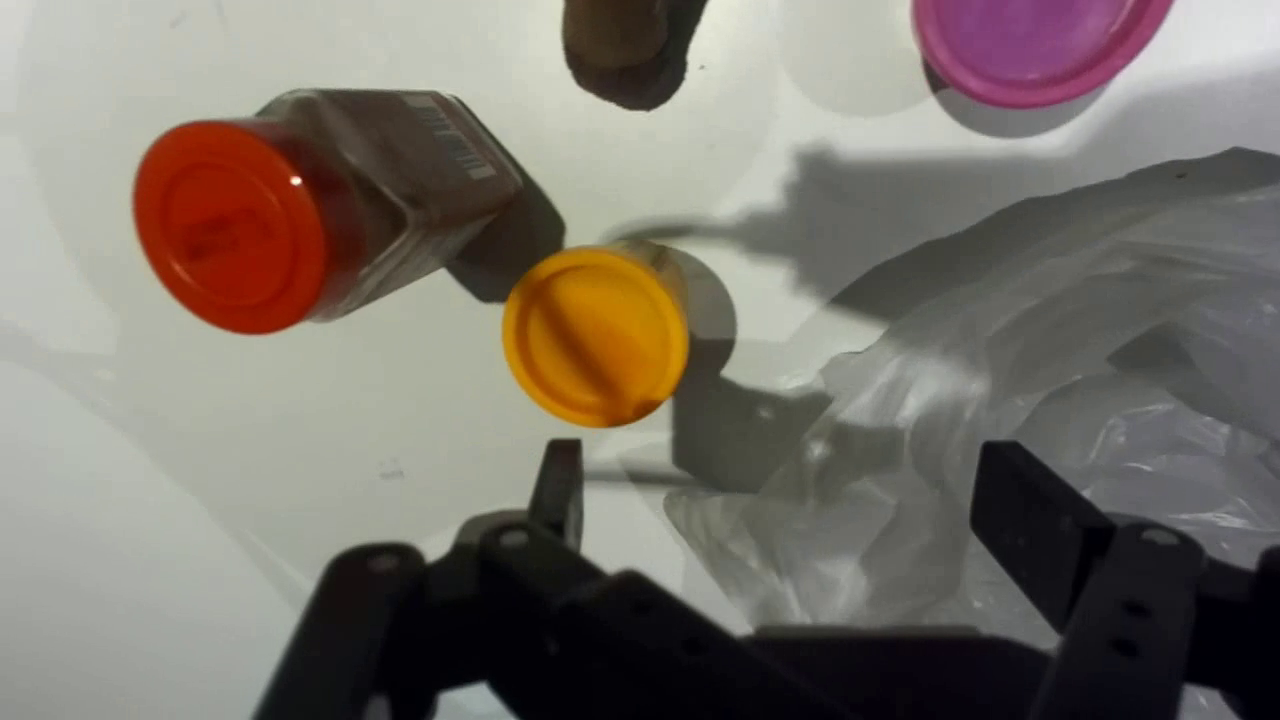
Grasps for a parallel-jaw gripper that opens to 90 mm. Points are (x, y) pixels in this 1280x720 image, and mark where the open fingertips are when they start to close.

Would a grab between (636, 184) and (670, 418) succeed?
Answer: Yes

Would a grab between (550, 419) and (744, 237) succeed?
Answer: Yes

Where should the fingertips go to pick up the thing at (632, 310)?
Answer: [[614, 192], [655, 416]]

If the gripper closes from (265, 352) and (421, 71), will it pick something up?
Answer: Yes

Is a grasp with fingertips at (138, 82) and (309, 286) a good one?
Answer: No

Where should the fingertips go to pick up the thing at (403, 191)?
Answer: [[209, 108], [421, 310]]

